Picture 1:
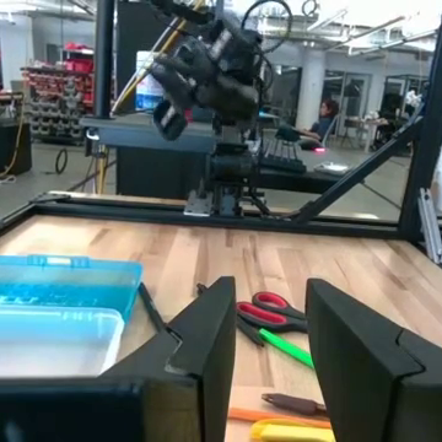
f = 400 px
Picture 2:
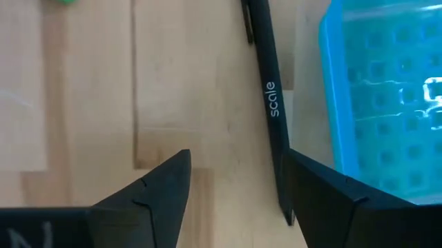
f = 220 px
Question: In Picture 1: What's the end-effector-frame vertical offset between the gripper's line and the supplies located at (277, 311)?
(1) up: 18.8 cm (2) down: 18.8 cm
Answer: (2)

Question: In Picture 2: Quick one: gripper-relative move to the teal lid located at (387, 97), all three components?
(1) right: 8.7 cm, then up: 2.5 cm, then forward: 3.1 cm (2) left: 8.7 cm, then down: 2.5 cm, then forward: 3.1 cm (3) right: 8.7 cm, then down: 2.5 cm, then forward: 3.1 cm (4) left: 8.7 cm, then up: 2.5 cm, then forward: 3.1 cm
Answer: (1)

